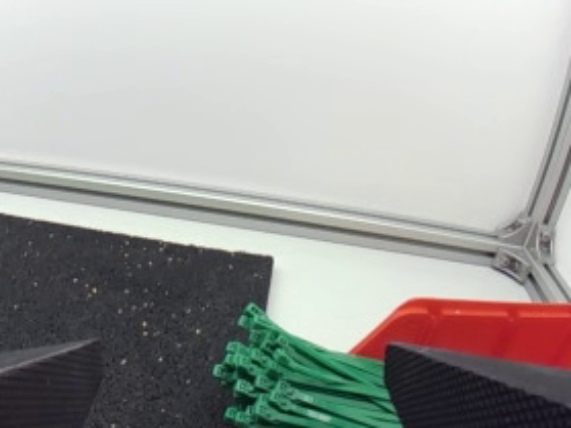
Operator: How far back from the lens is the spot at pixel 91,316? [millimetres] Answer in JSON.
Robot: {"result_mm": 398}
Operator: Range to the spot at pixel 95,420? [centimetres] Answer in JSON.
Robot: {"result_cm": 29.8}
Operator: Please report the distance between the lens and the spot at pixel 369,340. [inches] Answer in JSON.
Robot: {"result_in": 12.4}
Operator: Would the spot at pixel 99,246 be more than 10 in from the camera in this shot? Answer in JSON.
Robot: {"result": true}
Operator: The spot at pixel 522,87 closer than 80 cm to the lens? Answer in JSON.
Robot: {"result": true}
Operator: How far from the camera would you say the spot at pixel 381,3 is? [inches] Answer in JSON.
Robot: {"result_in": 20.6}
